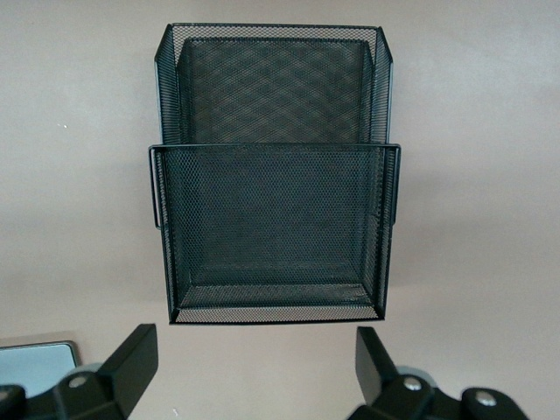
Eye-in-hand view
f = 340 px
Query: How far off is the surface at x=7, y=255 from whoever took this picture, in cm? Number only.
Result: 50.8
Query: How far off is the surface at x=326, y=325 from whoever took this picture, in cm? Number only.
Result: 55.5
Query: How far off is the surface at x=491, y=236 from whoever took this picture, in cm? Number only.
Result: 52.7
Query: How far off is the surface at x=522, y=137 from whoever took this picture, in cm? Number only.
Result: 49.2
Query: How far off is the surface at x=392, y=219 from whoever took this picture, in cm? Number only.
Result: 37.2
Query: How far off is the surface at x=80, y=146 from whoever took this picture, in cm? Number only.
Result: 47.4
